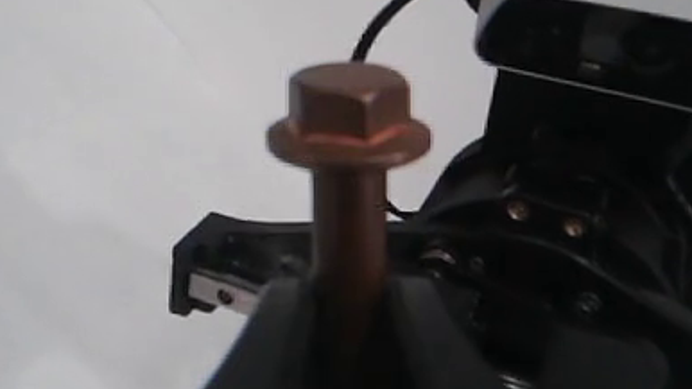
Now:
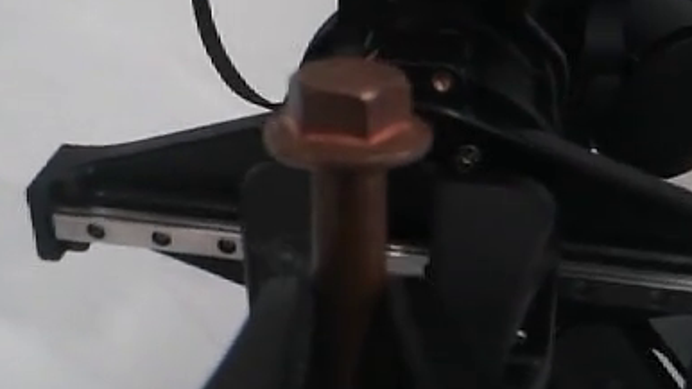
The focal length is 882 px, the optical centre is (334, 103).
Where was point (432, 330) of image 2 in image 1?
on the gripper
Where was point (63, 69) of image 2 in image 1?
[185, 139]
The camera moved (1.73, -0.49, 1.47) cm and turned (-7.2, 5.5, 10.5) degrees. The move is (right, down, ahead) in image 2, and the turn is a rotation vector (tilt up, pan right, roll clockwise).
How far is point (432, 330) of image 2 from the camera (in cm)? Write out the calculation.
In image 1: it moves with the camera, so can't triangulate
Estimated depth ≈ 9.8 cm
